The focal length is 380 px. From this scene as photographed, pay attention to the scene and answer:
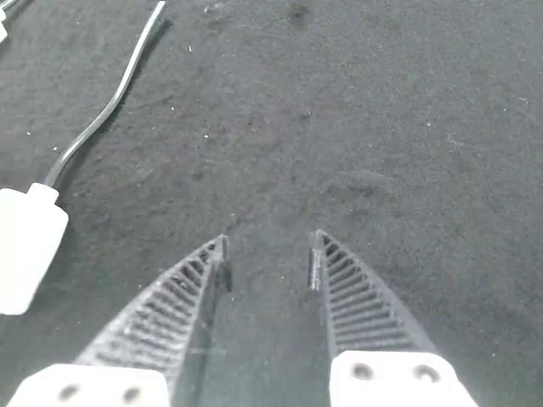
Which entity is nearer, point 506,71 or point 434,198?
point 434,198

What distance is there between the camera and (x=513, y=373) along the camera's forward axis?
0.162 meters

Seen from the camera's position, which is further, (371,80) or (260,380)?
(371,80)

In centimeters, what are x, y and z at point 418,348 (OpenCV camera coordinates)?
(3.3, 3.3, 8.5)

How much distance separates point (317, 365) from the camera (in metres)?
0.163

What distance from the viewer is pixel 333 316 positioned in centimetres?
9.7

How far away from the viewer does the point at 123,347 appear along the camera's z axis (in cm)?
8.6

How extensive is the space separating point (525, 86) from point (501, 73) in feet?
0.050

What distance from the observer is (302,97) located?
217 mm

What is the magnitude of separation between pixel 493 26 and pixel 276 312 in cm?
22.0

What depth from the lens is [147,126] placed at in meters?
0.208

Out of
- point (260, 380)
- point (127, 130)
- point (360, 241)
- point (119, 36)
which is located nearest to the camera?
point (260, 380)

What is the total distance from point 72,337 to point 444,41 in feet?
0.838

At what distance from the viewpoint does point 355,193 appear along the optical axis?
0.194 metres

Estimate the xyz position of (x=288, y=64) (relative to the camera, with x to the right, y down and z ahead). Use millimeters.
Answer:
(13, -78, 226)

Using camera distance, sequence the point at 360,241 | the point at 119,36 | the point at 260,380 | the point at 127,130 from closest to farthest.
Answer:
the point at 260,380 < the point at 360,241 < the point at 127,130 < the point at 119,36

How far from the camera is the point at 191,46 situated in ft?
0.756

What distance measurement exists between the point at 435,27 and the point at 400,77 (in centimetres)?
4.7

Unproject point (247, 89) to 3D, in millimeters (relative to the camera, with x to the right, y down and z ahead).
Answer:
(-11, -62, 219)

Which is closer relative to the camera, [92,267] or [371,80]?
[92,267]

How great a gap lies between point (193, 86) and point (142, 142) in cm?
4.4

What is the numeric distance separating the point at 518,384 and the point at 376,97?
153 mm

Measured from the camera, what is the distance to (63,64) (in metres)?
0.223
